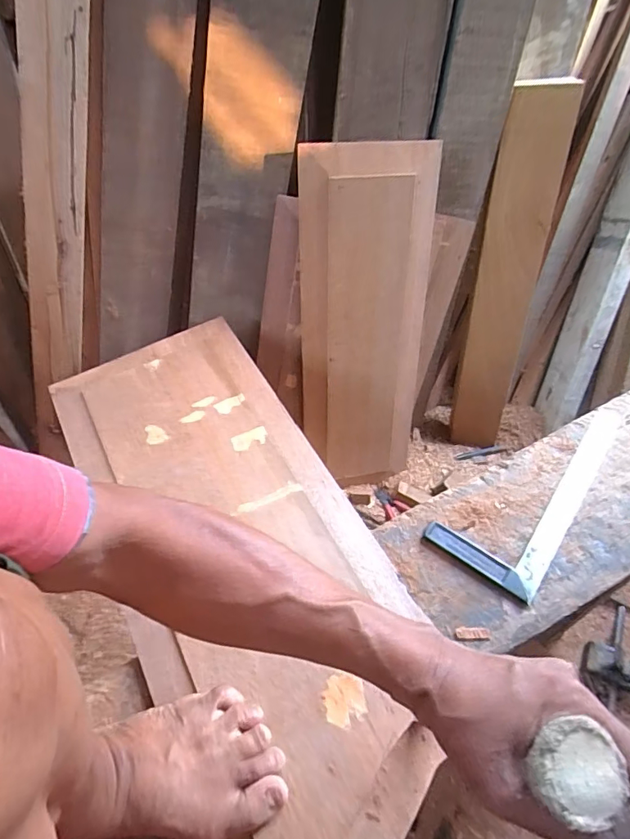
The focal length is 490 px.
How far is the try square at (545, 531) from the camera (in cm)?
62.0
